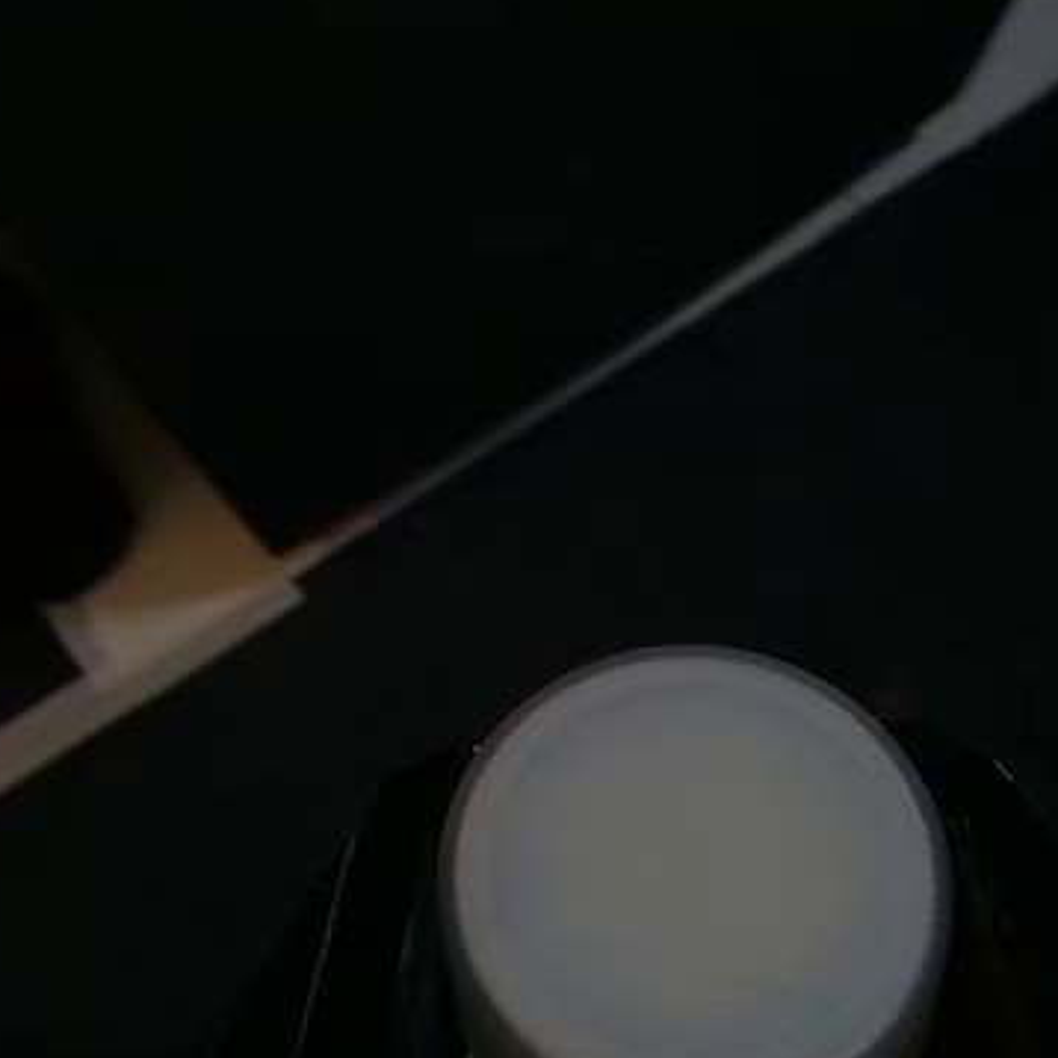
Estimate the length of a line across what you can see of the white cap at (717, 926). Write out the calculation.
Real span ≈ 3.2 cm
Edge pixels: (447, 926), (947, 926)
Span in pixels = 947 − 447 = 500 px
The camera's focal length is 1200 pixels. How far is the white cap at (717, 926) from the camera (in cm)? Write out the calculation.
Depth = focal length × real span ÷ span in pixels = 1200 × 3.2 ÷ 500 = 7.7 cm
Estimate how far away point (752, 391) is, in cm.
74.0
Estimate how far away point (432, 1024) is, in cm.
7.5
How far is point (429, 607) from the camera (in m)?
0.703
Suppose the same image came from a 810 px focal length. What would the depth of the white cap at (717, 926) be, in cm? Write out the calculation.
Depth = focal length × real span ÷ span in pixels = 810 × 3.2 ÷ 500 = 5.2 cm
